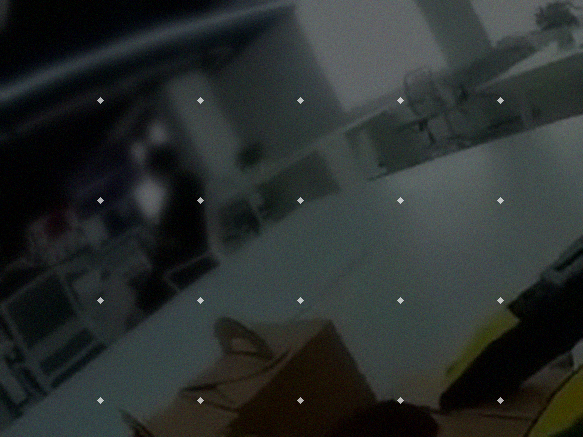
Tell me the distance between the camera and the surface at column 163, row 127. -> 5.99 m
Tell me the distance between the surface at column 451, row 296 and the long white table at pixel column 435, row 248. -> 0.14 m
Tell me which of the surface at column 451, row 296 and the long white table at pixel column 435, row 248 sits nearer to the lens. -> the surface at column 451, row 296
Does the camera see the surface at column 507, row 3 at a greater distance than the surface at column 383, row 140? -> no
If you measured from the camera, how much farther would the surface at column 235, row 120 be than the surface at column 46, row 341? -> 4.11 m
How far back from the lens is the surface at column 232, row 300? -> 0.84 m
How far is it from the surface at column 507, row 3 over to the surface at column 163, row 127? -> 4.34 m
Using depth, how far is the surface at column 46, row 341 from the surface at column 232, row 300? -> 1.96 m
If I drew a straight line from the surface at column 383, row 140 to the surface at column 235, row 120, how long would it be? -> 2.39 m
